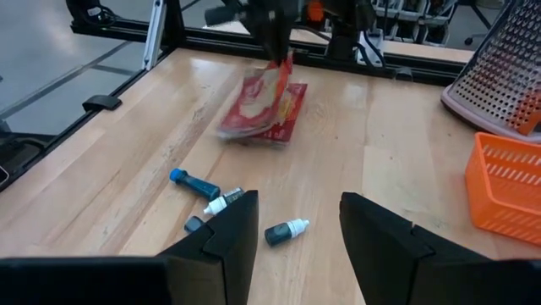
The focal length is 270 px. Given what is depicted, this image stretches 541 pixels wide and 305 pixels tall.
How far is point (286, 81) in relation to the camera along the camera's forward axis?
0.41m

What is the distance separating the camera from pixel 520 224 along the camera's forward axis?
0.883ft

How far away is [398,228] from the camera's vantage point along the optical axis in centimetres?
7.2

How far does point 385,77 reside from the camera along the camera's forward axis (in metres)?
0.54

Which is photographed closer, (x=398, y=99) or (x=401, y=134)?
(x=401, y=134)

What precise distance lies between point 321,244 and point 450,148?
256mm

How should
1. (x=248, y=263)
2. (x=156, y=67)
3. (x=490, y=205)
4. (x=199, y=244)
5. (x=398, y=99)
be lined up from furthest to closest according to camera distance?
1. (x=156, y=67)
2. (x=398, y=99)
3. (x=490, y=205)
4. (x=248, y=263)
5. (x=199, y=244)

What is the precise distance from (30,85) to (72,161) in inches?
96.43

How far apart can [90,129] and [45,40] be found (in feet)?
10.65

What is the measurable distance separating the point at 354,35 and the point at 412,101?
0.16m

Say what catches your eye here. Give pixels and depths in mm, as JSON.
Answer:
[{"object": "packet", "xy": [264, 107], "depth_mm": 387}]

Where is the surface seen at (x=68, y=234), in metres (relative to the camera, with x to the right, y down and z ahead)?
(-0.223, 0.088, 0.298)

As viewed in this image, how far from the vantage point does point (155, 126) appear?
1.401ft

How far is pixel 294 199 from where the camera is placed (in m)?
0.33

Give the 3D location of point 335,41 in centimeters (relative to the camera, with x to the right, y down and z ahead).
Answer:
(12.1, -21.5, 52.4)

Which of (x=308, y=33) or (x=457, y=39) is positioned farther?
(x=457, y=39)

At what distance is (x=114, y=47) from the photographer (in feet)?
8.76

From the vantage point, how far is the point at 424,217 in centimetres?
31.7
